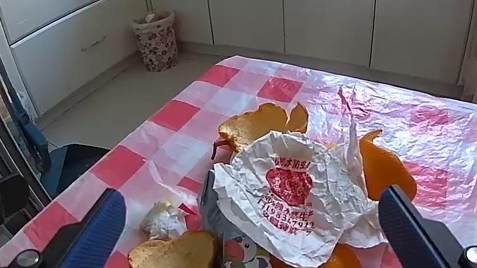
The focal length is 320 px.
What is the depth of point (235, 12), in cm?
134.7
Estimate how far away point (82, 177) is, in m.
0.33
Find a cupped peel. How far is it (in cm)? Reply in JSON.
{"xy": [172, 258], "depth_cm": 24.0}
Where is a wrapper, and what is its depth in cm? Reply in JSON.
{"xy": [293, 197], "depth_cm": 25.6}
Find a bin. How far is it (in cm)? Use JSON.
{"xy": [155, 39], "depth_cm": 140.2}
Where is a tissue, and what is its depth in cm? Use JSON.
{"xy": [162, 217], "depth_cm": 26.6}
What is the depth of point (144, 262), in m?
0.23
